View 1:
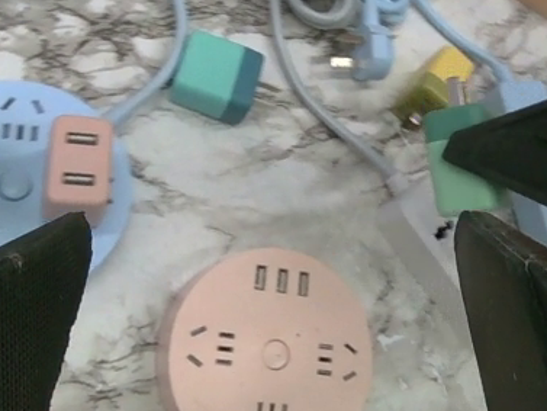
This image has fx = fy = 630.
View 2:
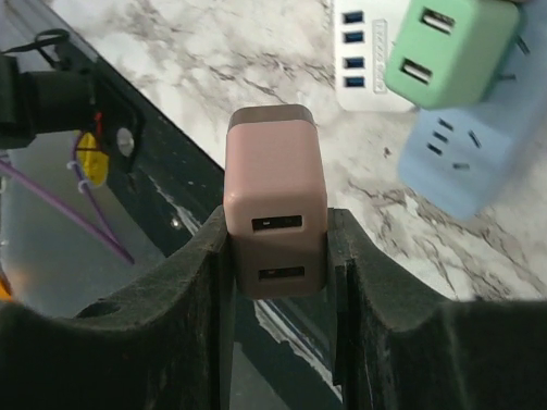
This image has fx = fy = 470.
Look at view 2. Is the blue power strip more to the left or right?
Right.
